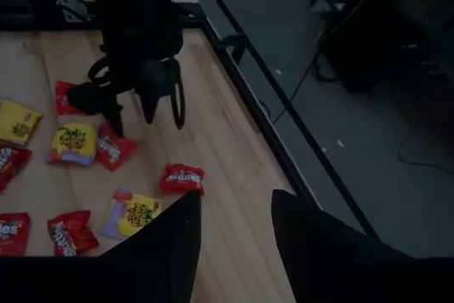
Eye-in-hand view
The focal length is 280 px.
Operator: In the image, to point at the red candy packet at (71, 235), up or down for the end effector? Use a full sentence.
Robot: In the gripper's camera frame, the direction toward the red candy packet at (71, 235) is down.
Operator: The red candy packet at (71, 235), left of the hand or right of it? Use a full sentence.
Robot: To line up with the red candy packet at (71, 235), the gripper must shift left.
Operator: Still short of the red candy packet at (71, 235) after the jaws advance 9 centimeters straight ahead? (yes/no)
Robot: Yes
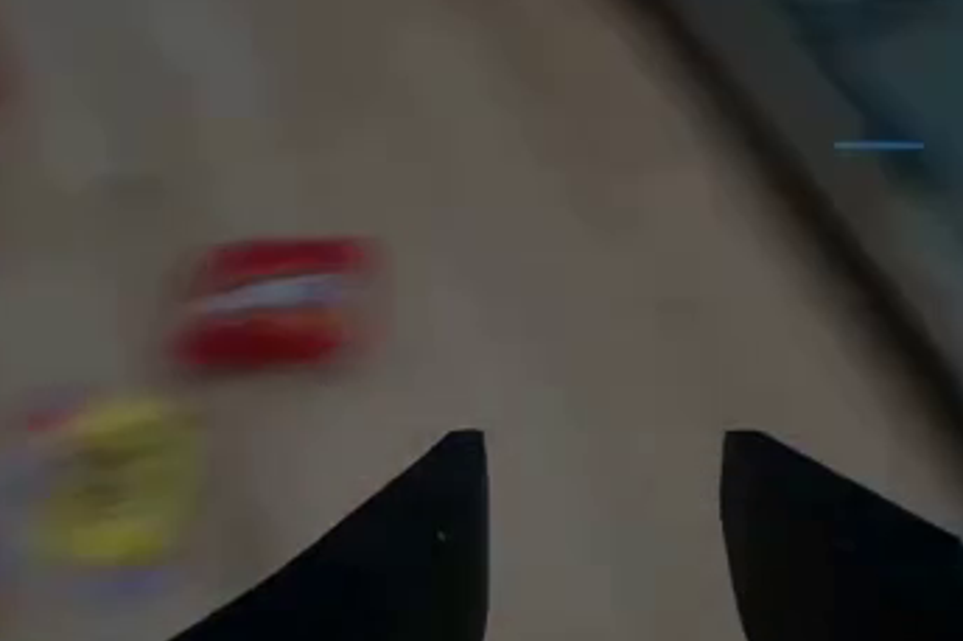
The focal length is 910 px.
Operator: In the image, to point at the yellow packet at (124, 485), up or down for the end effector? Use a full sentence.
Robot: In the gripper's camera frame, the direction toward the yellow packet at (124, 485) is down.
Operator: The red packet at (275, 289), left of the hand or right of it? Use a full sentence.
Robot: To line up with the red packet at (275, 289), the gripper must shift left.
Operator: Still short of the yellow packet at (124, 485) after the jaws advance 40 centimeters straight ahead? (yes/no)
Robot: No
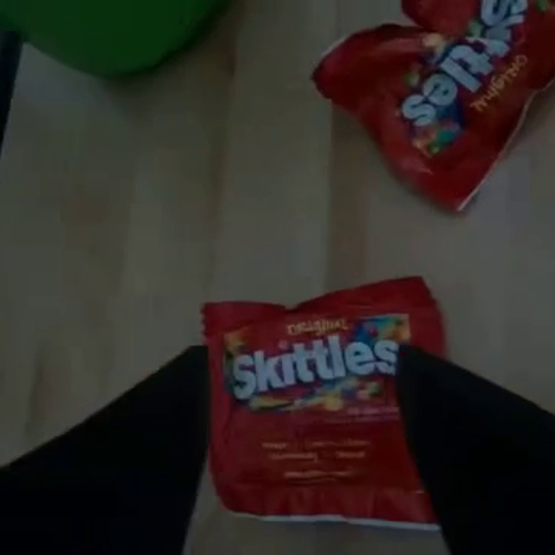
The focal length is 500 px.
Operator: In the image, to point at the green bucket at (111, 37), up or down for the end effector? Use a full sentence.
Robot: In the gripper's camera frame, the direction toward the green bucket at (111, 37) is up.
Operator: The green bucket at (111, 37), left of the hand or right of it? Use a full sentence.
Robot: To line up with the green bucket at (111, 37), the gripper must shift left.
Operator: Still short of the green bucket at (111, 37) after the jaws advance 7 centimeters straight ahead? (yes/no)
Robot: Yes
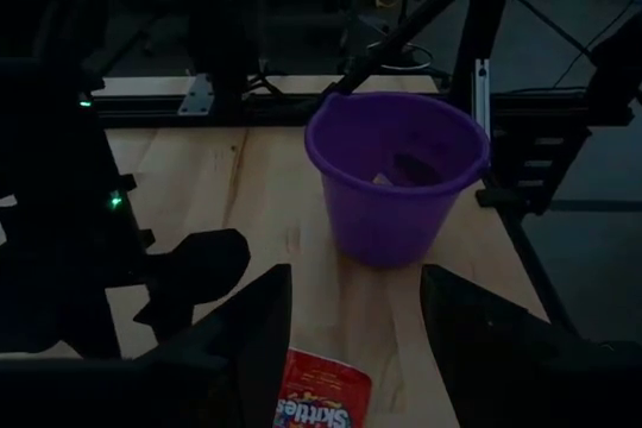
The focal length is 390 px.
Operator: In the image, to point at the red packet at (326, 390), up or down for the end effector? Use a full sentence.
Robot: In the gripper's camera frame, the direction toward the red packet at (326, 390) is down.
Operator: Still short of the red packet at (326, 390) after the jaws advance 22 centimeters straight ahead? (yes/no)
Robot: No
